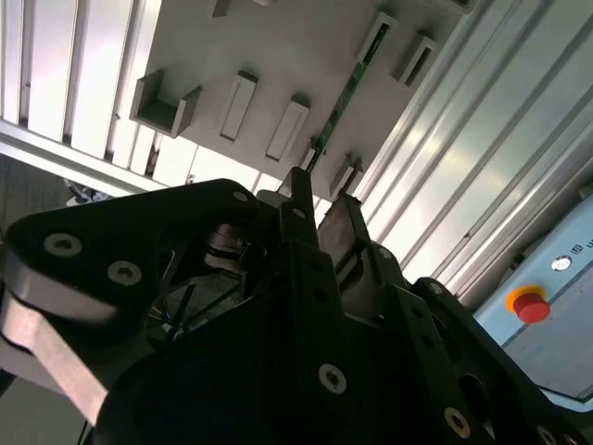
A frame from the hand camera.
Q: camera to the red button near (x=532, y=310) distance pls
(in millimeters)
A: 343 mm.
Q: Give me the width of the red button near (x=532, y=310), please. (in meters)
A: 0.031 m.
